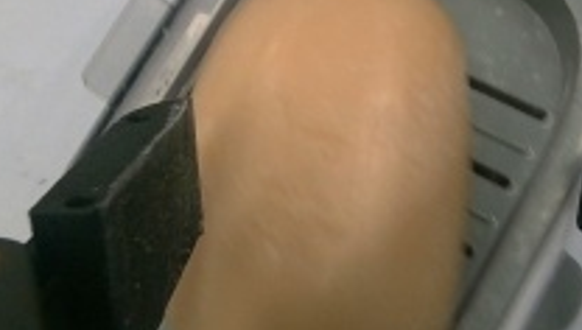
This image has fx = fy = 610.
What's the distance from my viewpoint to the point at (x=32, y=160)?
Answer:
approx. 17.9 centimeters
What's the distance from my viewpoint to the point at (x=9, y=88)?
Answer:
approx. 18.3 centimeters
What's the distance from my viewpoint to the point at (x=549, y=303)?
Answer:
approx. 15.8 centimeters
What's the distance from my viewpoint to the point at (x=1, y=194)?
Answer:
approx. 17.9 centimeters
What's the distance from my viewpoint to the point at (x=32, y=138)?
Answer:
approx. 18.0 centimeters
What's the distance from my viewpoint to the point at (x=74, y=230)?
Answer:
approx. 6.9 centimeters
